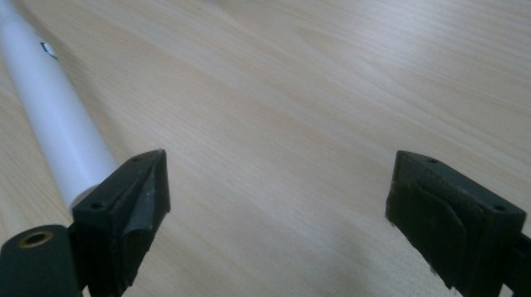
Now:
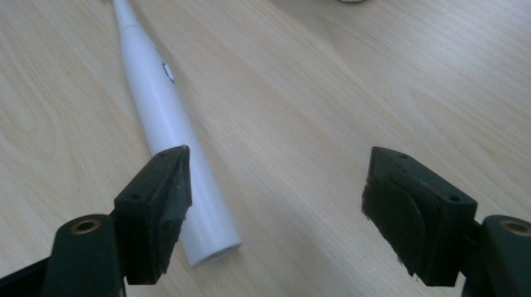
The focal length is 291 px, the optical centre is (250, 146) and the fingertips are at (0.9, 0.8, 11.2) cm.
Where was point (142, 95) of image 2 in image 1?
[21, 74]
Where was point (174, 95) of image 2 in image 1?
[58, 73]
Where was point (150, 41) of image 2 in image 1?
[27, 26]
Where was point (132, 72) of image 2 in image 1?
[11, 56]
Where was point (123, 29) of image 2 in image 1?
[1, 21]
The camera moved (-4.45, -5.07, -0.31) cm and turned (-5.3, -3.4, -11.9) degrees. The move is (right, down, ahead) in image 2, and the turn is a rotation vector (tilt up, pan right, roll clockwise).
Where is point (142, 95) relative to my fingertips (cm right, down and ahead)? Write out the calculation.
Match in image 1: (21, 74)
Lens distortion: small
With the camera's turn undone = (21, 74) rotated by (5.3, 3.4, 11.9) degrees = (62, 4)
Shift in y = 4 - 95 = -91 px
Pixels from centre = 4 - 146 = -142 px
Depth = (focal length × move down - pixels from centre × move ahead) / shift = (291 × (-5.07) - (-142) × (-0.31)) / (-91) = (-1475.37 - 44.02) / (-91) = -1519.39 / (-91) = 16.7 cm
Right of the camera = (x - centre x) × depth / focal length = (142 - 250) × 16.7 / 291 = -6.2 cm
Down from the camera = (y - centre y) × depth / focal length = (95 - 146) × 16.7 / 291 = -2.9 cm
From the fingertips = (right, down, depth) - fingertips = (-6.2, -2.9, 16.7) - (0.9, 0.8, 11.2) = (-7.1, -3.7, 5.5) cm
Would the fingertips close on that exact spot? no
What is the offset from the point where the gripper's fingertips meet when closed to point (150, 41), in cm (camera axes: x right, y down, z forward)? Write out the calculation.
Match in image 1: (27, 26)
Lens distortion: small
With the camera's turn undone = (27, 26) rotated by (5.3, 3.4, 11.9) degrees = (75, -44)
Shift in y = -44 - 41 = -85 px
Pixels from centre = -44 - 146 = -190 px
Depth = (focal length × move down - pixels from centre × move ahead) / shift = (291 × (-5.07) - (-190) × (-0.31)) / (-85) = (-1475.37 - 58.9) / (-85) = -1534.27 / (-85) = 18.1 cm
Right of the camera = (x - centre x) × depth / focal length = (150 - 250) × 18.1 / 291 = -6.2 cm
Down from the camera = (y - centre y) × depth / focal length = (41 - 146) × 18.1 / 291 = -6.5 cm
From the fingertips = (right, down, depth) - fingertips = (-6.2, -6.5, 18.1) - (0.9, 0.8, 11.2) = (-7.1, -7.3, 6.9) cm
Would the fingertips close on that exact spot? no
